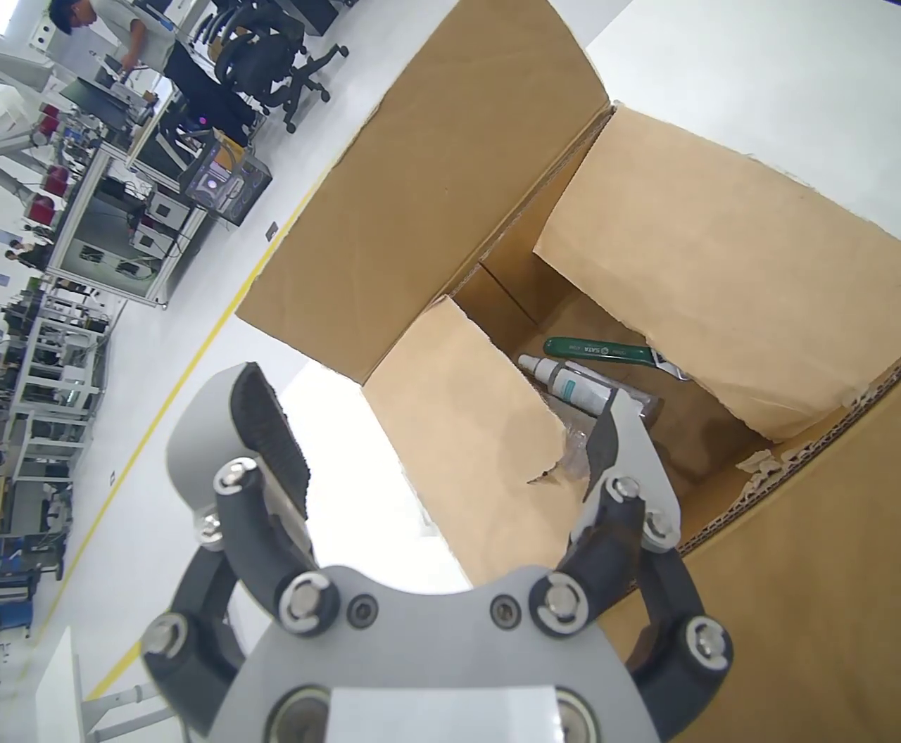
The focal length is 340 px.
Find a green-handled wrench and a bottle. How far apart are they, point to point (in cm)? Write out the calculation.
Green-handled wrench: at (558, 347), depth: about 35.3 cm
Bottle: at (574, 383), depth: about 31.7 cm
Gap in the image plane: about 3.7 cm
Depth gap = 35.3 - 31.7 = 3.6 cm
Distance = sqrt(gap in the image plane^2 + depth gap^2) = sqrt(3.7^2 + 3.6^2) = 5.2 cm
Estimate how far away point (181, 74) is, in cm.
221.9
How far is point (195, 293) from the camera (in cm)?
265.2
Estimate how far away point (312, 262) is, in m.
0.245
